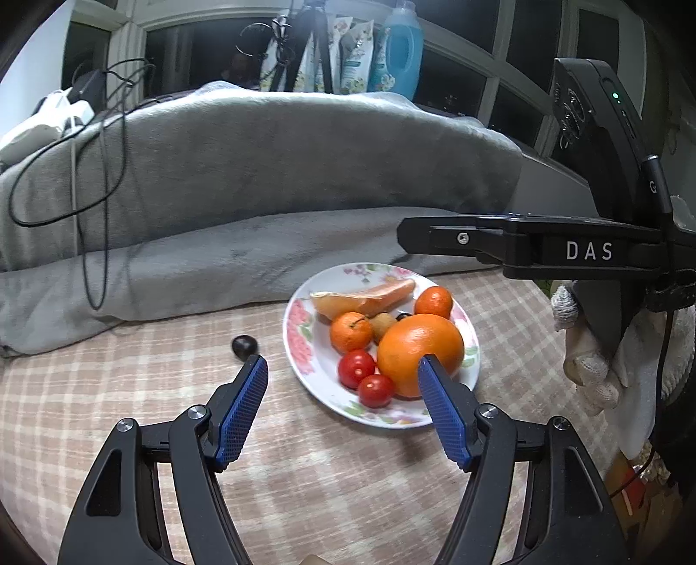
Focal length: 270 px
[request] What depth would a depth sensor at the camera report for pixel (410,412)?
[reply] 18.0 centimetres
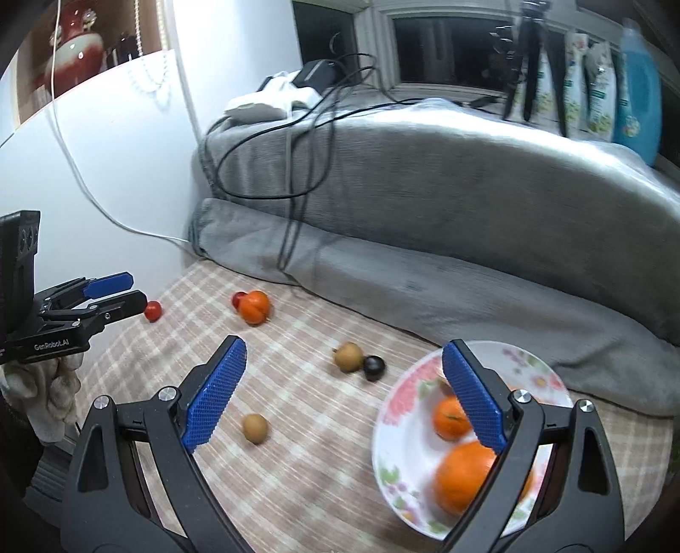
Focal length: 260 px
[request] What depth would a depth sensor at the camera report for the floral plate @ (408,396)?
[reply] 19.5 centimetres
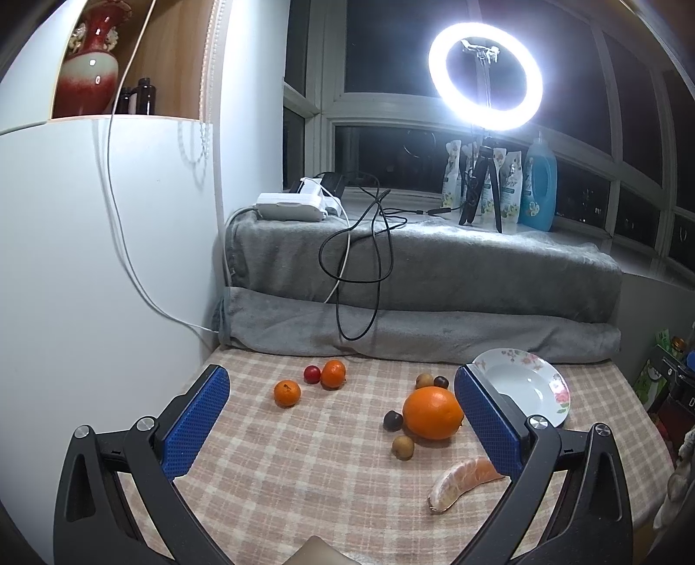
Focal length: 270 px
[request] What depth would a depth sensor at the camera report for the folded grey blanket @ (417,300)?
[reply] 43.5 centimetres
